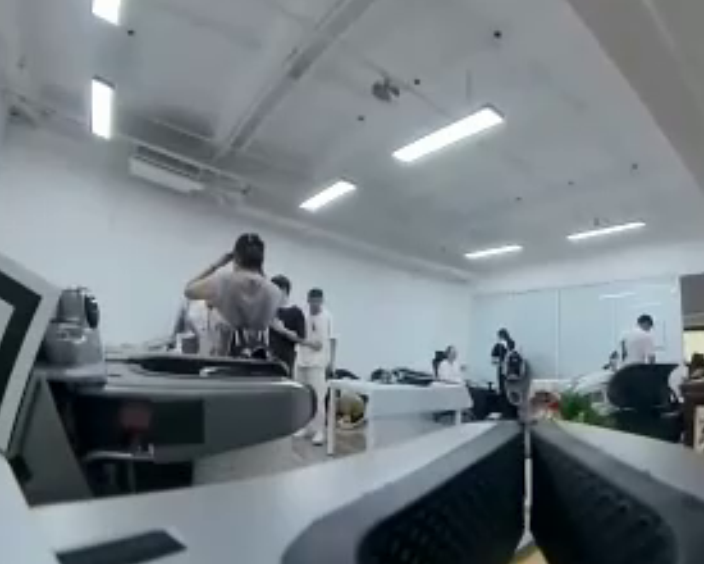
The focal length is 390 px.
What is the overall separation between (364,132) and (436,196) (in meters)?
1.980

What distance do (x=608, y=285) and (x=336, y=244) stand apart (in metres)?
4.508

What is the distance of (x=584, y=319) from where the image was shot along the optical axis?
17.985ft

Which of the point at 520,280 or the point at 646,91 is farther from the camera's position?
the point at 520,280

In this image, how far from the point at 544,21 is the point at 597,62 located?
721 mm

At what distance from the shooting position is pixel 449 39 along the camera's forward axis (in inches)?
115.33

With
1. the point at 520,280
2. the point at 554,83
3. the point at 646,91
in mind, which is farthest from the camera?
the point at 520,280

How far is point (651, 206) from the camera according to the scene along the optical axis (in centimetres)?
479.9

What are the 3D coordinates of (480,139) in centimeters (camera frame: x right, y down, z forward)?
(146.1, -173.8, 436.6)

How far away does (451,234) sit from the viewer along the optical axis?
7160mm

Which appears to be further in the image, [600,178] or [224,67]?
[600,178]

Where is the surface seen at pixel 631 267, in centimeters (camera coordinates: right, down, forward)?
(425.2, -13.8, 496.7)

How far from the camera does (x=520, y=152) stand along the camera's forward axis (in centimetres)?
444.5

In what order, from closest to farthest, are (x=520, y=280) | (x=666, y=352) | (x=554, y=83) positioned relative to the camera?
1. (x=554, y=83)
2. (x=666, y=352)
3. (x=520, y=280)

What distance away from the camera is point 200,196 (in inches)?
229.81

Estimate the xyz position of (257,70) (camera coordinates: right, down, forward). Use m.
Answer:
(-1.033, -1.971, 3.688)

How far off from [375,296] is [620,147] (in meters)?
4.560

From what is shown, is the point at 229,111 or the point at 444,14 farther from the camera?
the point at 229,111

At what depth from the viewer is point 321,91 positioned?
409.9cm

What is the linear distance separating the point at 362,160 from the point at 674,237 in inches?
193.55

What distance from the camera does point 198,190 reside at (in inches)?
228.06

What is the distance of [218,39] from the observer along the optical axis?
132.03 inches

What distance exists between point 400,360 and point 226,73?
16.351 ft
